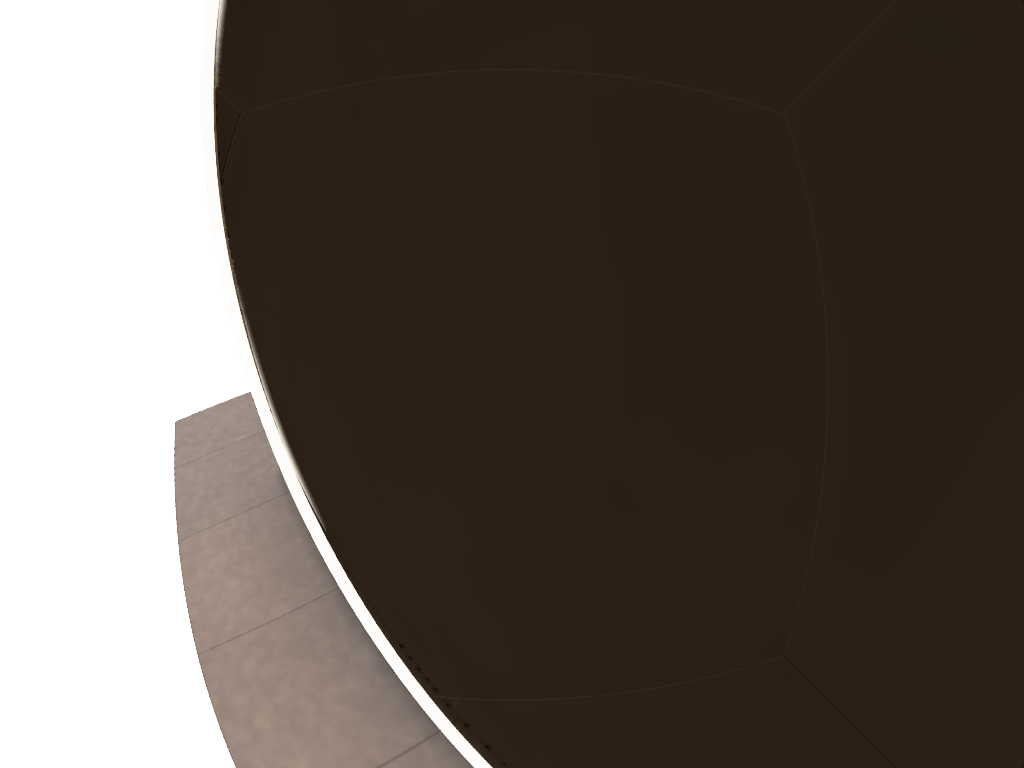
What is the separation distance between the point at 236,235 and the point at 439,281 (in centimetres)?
79.0

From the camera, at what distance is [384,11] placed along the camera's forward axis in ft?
0.243

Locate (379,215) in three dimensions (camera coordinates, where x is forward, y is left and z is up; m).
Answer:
(0.111, 0.040, 0.051)

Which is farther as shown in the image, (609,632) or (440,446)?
(440,446)

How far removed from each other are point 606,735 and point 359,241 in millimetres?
222

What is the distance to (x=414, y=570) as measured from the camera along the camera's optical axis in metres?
0.245

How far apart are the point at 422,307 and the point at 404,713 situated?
966 mm

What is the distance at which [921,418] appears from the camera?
2.9 centimetres

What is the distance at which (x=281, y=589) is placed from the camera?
926 millimetres

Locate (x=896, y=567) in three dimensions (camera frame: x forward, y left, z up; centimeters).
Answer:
(3.3, -5.4, -2.6)

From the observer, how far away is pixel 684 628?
0.229ft

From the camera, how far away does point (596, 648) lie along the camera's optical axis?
3.96 inches

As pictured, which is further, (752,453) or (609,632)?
(609,632)

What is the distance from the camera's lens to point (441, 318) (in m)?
0.102

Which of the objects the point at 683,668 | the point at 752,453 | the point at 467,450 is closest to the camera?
the point at 752,453

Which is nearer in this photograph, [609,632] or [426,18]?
[426,18]

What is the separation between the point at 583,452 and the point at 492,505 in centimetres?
4.9

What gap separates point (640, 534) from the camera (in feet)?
0.236

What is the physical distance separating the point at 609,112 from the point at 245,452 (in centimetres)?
188.2

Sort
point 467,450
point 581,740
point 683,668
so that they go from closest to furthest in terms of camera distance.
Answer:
1. point 683,668
2. point 467,450
3. point 581,740

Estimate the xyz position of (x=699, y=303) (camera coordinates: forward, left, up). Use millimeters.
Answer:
(49, -25, 11)

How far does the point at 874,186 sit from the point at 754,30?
0.023m

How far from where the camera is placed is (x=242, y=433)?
62.71 inches
